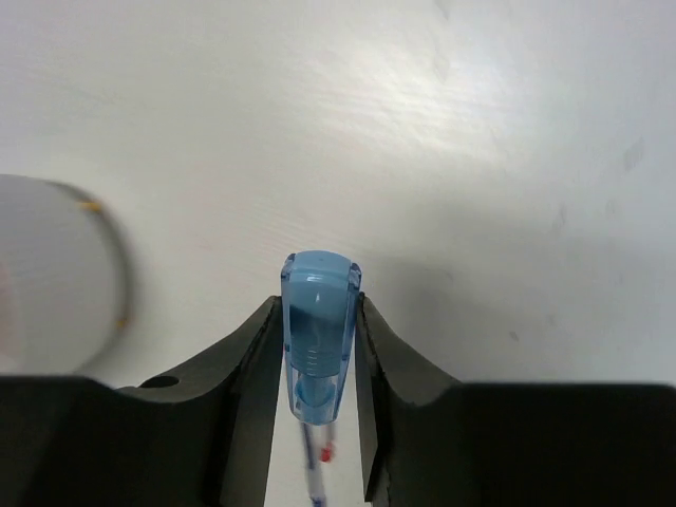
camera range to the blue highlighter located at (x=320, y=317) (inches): 5.6
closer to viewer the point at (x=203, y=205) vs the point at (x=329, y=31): point at (x=329, y=31)
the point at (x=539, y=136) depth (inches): 8.4
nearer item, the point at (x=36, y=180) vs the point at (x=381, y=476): point at (x=381, y=476)
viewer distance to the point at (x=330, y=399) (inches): 6.8
